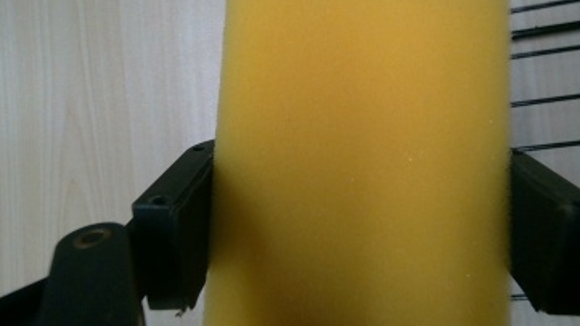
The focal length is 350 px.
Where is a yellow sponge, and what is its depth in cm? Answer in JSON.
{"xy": [360, 207], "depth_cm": 6.9}
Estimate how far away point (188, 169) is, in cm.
7.3
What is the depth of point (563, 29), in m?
0.16
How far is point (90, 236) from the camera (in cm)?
6.0
